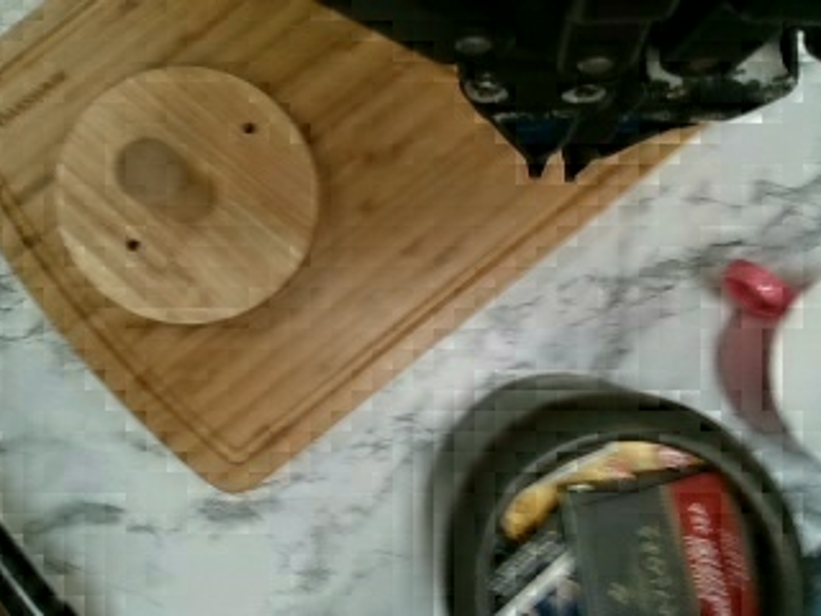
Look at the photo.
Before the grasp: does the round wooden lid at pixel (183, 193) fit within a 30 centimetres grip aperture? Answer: Yes
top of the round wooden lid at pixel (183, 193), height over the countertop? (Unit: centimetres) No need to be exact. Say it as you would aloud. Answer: Eleven centimetres
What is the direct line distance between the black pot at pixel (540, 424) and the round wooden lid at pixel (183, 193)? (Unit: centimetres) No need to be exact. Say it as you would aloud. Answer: Twenty centimetres
